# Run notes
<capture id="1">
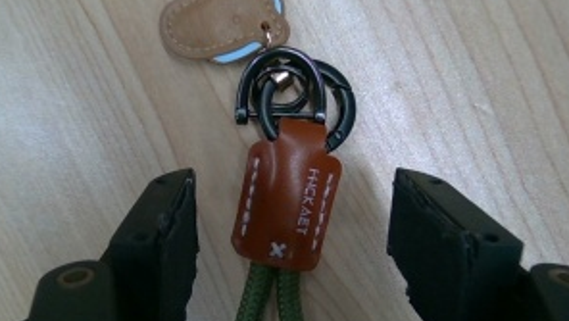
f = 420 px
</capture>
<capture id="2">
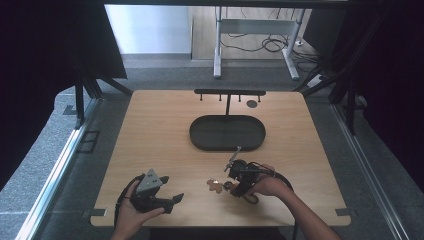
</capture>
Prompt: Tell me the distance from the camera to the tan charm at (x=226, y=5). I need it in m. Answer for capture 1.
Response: About 0.118 m

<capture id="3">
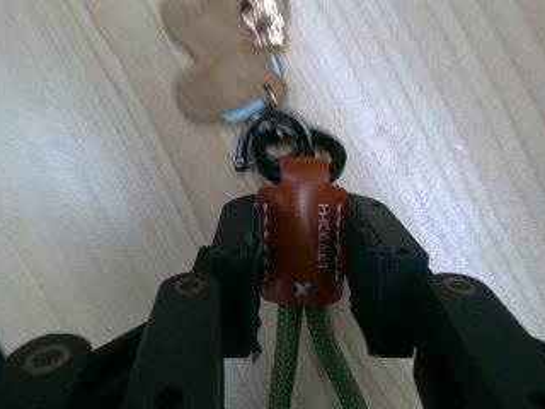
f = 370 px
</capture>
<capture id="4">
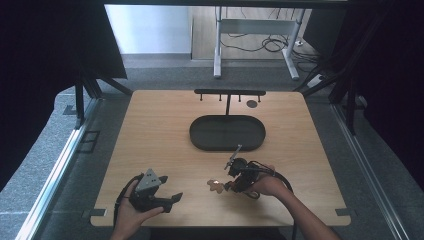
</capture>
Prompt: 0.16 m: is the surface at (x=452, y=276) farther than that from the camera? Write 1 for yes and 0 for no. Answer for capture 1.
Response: 0

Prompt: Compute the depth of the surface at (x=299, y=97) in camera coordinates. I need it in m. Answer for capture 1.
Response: About 0.120 m

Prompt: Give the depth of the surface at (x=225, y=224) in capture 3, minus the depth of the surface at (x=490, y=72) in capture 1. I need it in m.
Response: -0.036 m

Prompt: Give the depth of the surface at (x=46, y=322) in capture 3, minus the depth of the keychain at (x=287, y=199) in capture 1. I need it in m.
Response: 0.021 m

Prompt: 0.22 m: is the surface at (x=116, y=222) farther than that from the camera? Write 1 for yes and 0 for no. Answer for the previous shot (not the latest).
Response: 0

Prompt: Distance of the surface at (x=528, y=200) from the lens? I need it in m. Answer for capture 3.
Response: About 0.119 m

